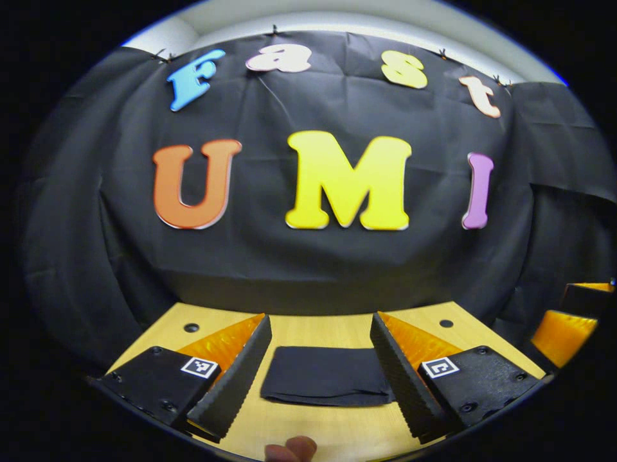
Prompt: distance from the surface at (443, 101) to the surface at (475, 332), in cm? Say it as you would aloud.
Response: Eighty-nine centimetres.

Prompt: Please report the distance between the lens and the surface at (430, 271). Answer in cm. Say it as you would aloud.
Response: Fifty-seven centimetres.

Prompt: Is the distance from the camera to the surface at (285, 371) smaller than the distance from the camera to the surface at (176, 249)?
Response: Yep.

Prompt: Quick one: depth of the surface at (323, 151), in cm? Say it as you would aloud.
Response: Fifty-one centimetres.

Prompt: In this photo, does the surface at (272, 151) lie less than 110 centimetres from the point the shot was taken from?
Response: Yep.

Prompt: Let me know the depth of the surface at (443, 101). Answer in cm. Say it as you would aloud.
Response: Forty-five centimetres.

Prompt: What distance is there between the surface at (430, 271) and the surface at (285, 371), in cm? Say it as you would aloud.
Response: Fifty-four centimetres.

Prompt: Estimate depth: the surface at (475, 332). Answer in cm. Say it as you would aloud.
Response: Forty-two centimetres.

